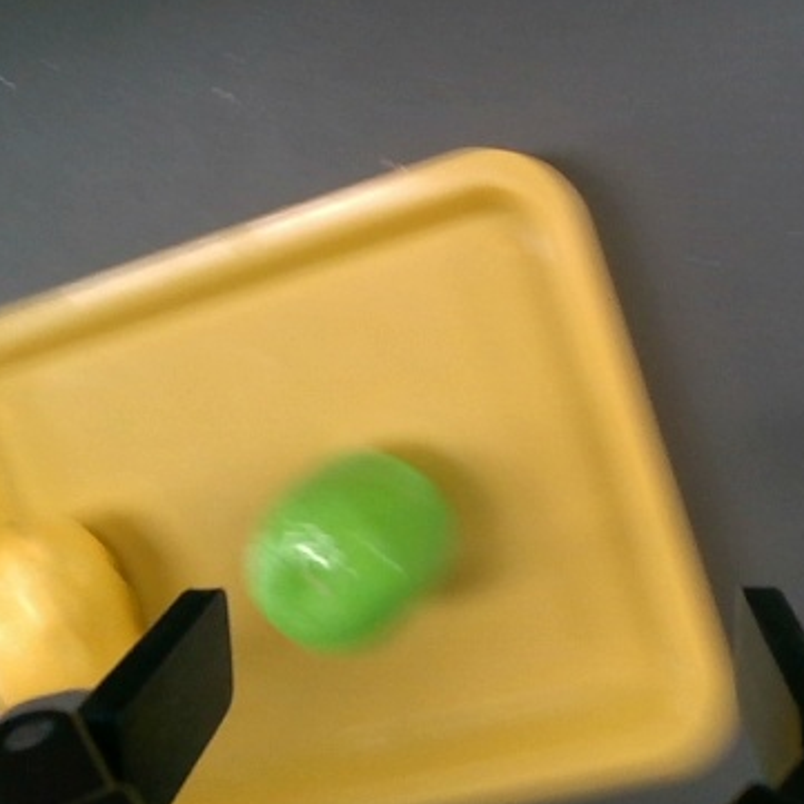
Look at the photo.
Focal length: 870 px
Quick check: the apple wider than 0.1 m?
Answer: No.
Depth of the potato from the viewer?
Answer: It's about 0.349 m away.
Find the depth of the apple.
Answer: 0.307 m.
I want to know how far the tray is from the camera.
Answer: It's about 0.329 m away.
